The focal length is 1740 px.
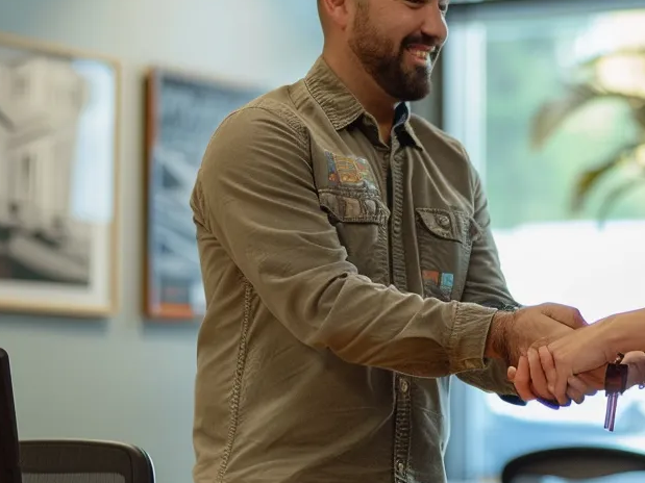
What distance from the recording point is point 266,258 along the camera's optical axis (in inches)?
92.6

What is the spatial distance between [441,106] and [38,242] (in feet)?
7.75

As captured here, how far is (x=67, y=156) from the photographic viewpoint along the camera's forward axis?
5244 mm

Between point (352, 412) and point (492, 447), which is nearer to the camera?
point (352, 412)

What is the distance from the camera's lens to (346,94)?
2590mm

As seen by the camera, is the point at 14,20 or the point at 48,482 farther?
the point at 14,20

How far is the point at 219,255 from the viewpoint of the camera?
2.50m

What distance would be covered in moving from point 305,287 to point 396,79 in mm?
433

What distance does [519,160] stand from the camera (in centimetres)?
693

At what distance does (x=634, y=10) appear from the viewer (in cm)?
669

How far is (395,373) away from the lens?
242 centimetres

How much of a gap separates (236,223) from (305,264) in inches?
5.2

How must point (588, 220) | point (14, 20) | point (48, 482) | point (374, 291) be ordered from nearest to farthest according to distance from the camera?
point (374, 291) < point (48, 482) < point (14, 20) < point (588, 220)

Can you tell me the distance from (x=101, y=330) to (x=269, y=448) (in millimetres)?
3130

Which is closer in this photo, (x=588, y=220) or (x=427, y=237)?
(x=427, y=237)

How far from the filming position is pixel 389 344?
2.27 metres

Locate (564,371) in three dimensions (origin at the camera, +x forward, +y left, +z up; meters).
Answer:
(2.30, -0.32, -0.17)

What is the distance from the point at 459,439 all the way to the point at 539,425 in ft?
1.18

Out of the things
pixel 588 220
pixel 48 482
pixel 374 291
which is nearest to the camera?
pixel 374 291

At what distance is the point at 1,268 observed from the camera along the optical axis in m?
5.02

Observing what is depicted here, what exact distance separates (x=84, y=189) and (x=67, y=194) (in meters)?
0.08

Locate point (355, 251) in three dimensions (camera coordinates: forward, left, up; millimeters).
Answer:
(2472, -48, -14)

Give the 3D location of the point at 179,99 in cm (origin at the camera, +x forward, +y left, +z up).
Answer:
(571, 46, 46)
